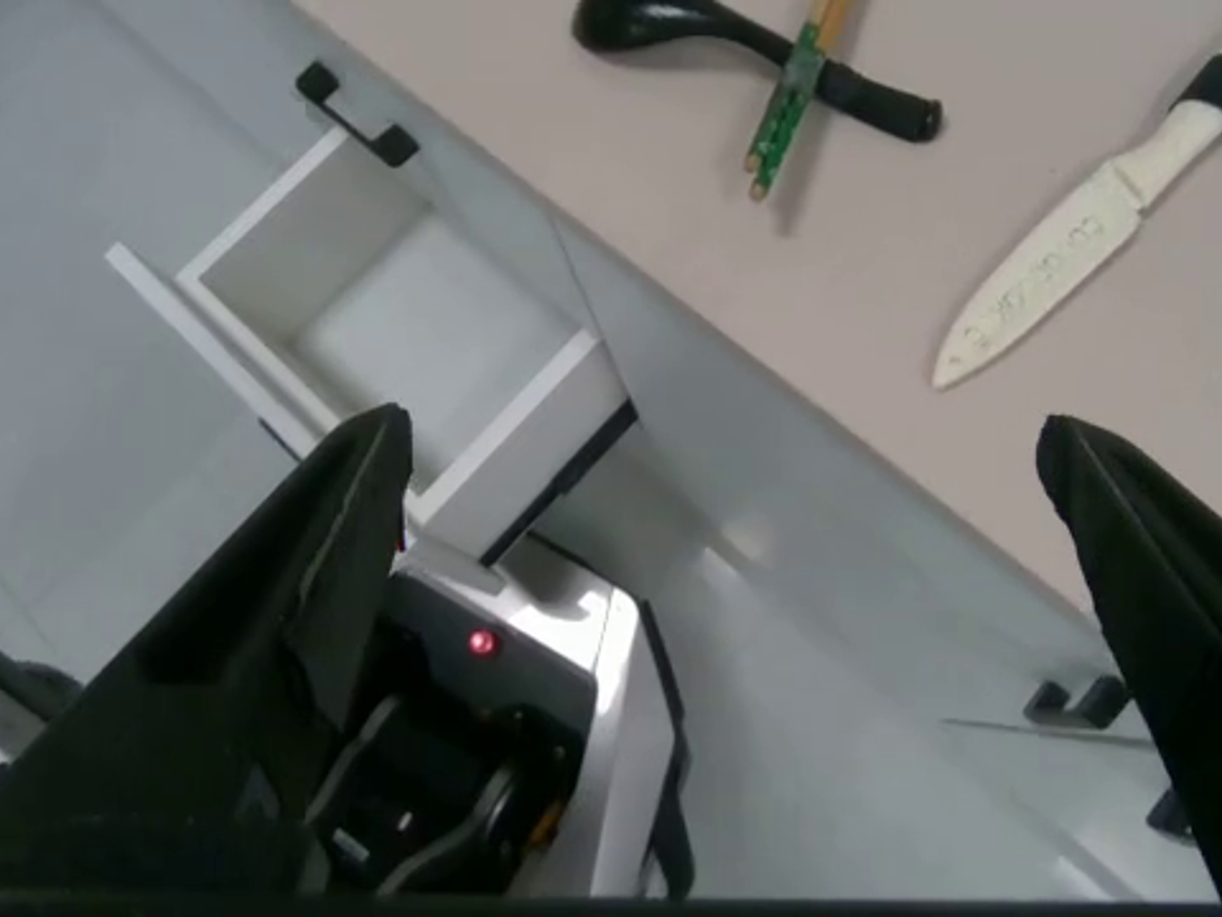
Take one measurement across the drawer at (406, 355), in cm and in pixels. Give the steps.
Real size ≈ 35.6 cm
Endpoints: (257, 200), (543, 497)
Apparent size = √((543 − 257)² + (497 − 200)²) = 412 px
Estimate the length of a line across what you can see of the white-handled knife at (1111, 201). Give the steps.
Real size ≈ 2.7 cm
Endpoints: (1089, 179), (1136, 226)
Apparent size = √((1136 − 1089)² + (226 − 179)²) = 66 px
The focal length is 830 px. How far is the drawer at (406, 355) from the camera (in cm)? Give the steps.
Distance = focal length × real size / apparent size = 830 × 35.6 / 412 = 71.7 cm
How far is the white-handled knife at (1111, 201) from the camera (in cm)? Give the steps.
Distance = focal length × real size / apparent size = 830 × 2.7 / 66 = 34.0 cm
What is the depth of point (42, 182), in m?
1.365
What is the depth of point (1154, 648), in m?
0.098
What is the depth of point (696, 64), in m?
0.360
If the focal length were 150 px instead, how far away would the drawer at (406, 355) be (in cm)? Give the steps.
Distance = focal length × real size / apparent size = 150 × 35.6 / 412 = 13.0 cm
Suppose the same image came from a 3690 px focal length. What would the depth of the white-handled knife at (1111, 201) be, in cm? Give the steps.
Distance = focal length × real size / apparent size = 3690 × 2.7 / 66 = 151.0 cm
